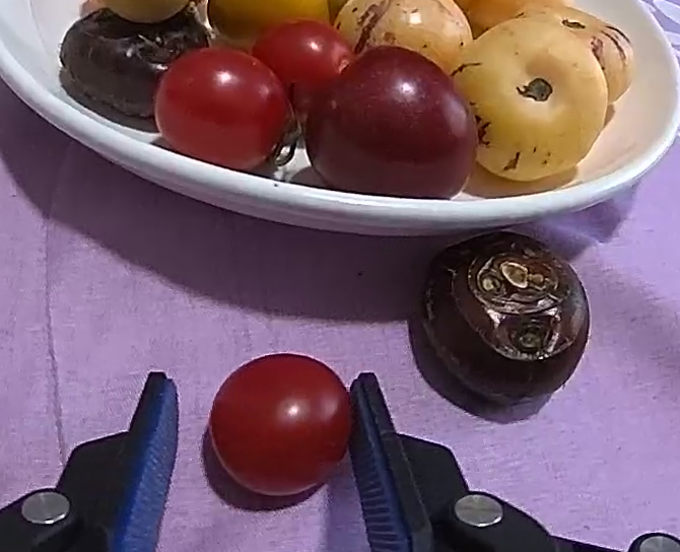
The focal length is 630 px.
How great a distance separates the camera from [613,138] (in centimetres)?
17.9

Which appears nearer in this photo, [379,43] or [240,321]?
[240,321]

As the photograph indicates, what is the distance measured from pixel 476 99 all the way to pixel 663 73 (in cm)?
9.3

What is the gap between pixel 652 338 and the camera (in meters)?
0.159

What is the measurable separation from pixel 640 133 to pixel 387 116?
0.091 m

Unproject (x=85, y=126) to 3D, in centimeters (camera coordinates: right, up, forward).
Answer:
(-5.5, 3.2, 12.5)

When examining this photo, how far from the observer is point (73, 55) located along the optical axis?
155mm

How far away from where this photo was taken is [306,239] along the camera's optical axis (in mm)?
162

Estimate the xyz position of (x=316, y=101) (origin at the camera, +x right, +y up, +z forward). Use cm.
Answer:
(-0.5, 4.0, 14.2)

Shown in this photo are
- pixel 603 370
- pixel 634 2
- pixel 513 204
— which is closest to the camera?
pixel 513 204

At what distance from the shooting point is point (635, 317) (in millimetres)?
162

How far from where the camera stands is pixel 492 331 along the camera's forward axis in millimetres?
132

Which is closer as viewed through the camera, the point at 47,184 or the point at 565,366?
the point at 565,366

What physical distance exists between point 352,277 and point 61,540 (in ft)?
0.335

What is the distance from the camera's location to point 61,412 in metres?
0.123

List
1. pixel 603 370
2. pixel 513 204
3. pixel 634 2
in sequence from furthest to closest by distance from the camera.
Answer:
1. pixel 634 2
2. pixel 603 370
3. pixel 513 204

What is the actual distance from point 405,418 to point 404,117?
0.219 feet

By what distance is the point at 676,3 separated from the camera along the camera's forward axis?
13.01 inches

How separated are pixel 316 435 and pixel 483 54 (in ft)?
0.351

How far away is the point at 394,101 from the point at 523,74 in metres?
0.042

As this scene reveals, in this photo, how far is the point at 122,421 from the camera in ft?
0.409

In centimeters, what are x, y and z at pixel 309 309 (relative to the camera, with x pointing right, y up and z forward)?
(-0.7, -0.8, 15.1)

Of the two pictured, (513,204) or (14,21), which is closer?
(513,204)
